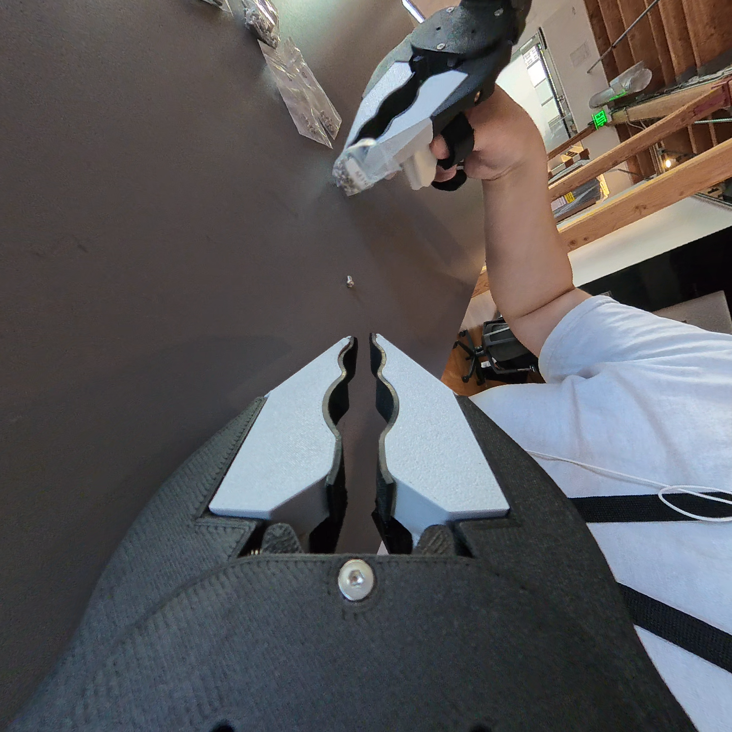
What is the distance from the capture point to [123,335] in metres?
0.10

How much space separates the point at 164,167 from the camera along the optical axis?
0.13 metres

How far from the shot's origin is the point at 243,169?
0.530ft

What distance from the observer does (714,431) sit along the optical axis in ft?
0.65

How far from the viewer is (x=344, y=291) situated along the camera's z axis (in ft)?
0.65

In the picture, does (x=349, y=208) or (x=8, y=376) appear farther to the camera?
(x=349, y=208)

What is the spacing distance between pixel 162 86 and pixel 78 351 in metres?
0.13

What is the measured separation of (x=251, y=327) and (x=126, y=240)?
5.1 centimetres

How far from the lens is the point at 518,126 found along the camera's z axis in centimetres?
25.0

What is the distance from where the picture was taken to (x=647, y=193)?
2.04m

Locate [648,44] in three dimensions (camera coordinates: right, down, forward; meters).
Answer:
(4.307, -4.900, 4.685)

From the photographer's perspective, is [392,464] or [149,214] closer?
[392,464]

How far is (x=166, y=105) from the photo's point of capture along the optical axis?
0.14m

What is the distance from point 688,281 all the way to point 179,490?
19.230 ft

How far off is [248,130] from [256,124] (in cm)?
1.3

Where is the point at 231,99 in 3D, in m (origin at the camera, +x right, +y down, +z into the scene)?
(-0.075, -0.148, 0.171)

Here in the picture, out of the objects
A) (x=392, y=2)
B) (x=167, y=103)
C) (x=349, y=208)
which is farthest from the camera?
(x=392, y=2)
